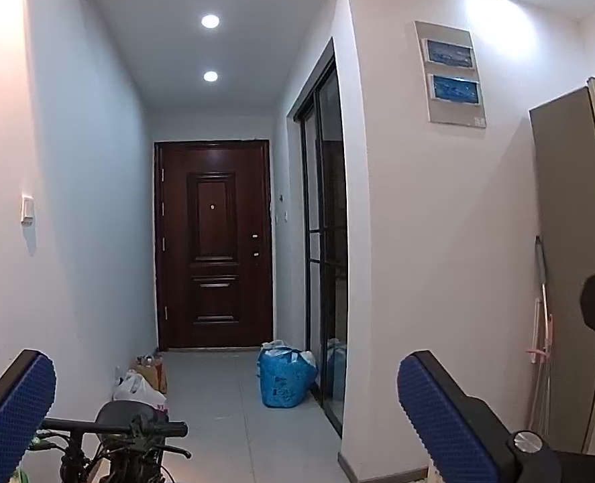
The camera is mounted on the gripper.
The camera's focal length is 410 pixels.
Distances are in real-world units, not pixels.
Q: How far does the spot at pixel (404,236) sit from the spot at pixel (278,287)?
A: 2.49 m
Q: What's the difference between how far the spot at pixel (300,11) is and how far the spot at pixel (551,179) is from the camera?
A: 0.40 m
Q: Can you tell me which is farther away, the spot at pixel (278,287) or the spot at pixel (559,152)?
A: the spot at pixel (278,287)
